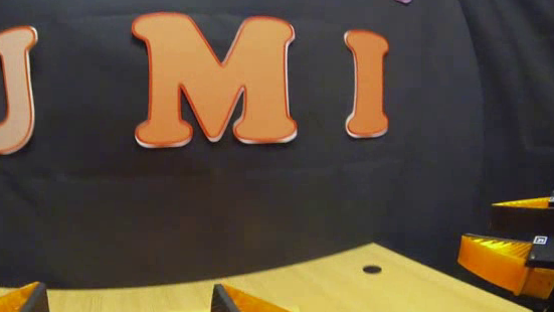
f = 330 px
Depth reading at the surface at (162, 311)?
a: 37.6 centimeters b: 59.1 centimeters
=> b
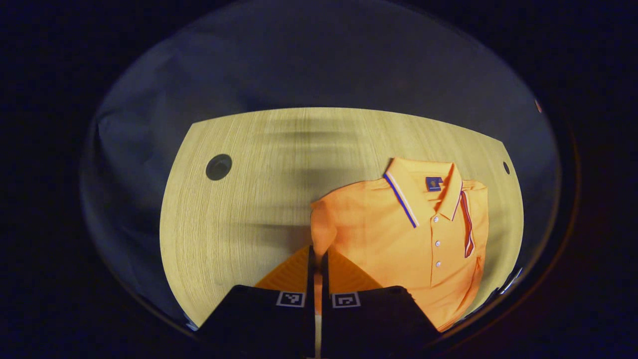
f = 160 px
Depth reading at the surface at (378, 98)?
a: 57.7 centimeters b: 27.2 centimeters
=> b
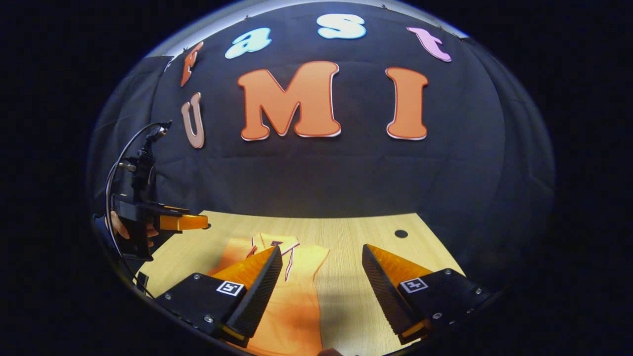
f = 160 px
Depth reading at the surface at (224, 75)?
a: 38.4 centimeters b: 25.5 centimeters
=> a
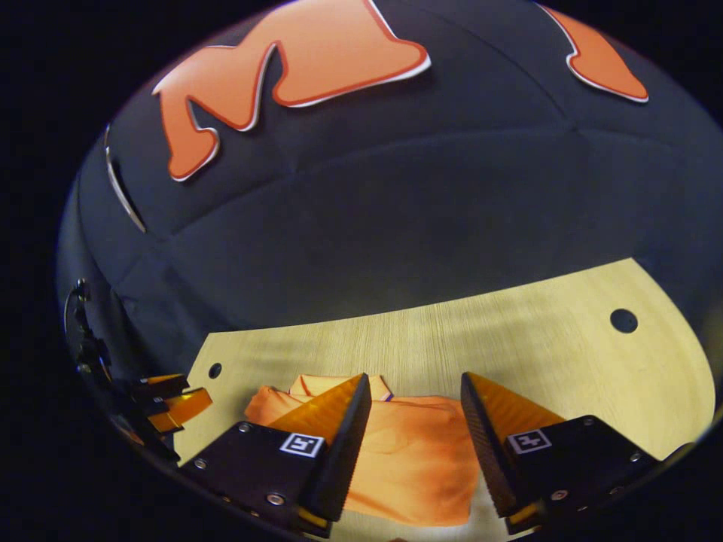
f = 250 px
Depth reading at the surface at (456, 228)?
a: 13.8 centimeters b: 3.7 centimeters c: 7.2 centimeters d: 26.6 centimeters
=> d
